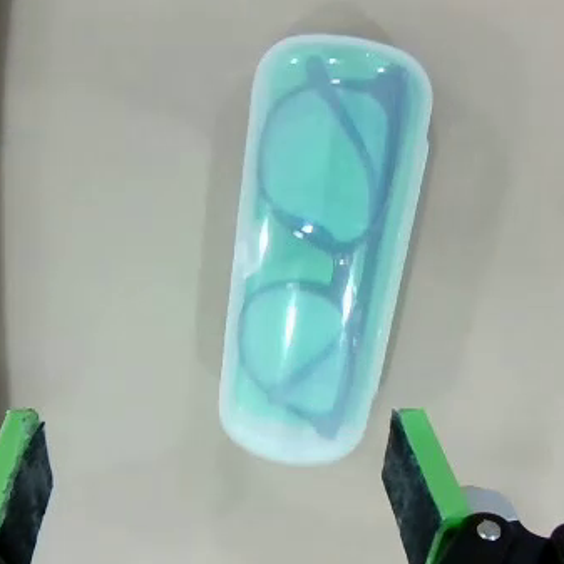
the green case @ [327, 248] observed depth (cm): 20.9
the green case @ [327, 248] - width (cm): 6.3
